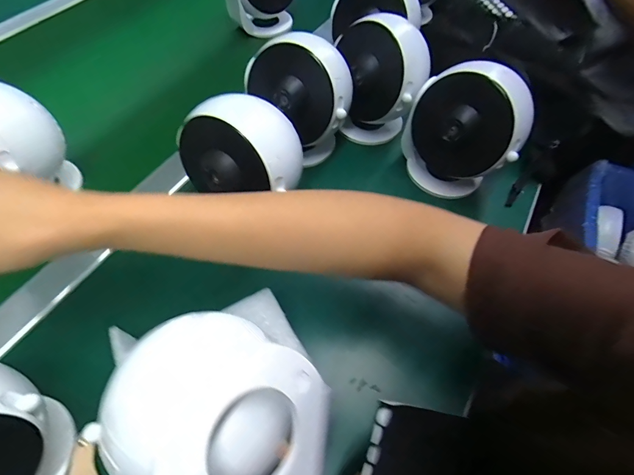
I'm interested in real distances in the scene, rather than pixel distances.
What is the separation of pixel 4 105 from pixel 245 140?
0.224 m

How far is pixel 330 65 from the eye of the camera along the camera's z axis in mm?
324

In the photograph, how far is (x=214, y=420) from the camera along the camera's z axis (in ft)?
0.500

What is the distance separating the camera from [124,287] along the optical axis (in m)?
0.336

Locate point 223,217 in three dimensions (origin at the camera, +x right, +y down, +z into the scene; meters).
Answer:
(-0.058, -0.013, 0.213)

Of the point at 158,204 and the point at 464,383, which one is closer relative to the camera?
the point at 158,204

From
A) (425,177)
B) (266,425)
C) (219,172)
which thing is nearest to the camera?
(266,425)

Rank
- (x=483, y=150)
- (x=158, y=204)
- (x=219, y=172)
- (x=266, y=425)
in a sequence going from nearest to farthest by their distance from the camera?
(x=266, y=425) < (x=158, y=204) < (x=219, y=172) < (x=483, y=150)

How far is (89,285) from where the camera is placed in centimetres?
32.0

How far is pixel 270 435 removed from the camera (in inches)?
7.12

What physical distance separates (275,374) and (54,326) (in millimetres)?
242

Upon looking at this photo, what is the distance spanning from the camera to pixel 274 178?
10.83 inches

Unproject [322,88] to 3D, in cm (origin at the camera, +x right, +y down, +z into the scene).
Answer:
(0.5, -14.1, 32.7)

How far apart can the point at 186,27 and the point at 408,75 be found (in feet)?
1.809

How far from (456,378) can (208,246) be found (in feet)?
0.823

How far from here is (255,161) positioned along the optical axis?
0.882 ft

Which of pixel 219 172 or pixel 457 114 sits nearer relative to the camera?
pixel 219 172

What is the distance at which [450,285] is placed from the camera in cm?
21.1

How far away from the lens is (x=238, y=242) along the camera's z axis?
0.715ft

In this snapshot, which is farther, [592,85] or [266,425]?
[592,85]

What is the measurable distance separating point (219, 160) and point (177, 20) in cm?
56.2

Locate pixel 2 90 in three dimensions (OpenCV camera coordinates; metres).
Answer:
(-0.279, -0.131, 0.307)

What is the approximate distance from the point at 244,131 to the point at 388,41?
0.185 metres
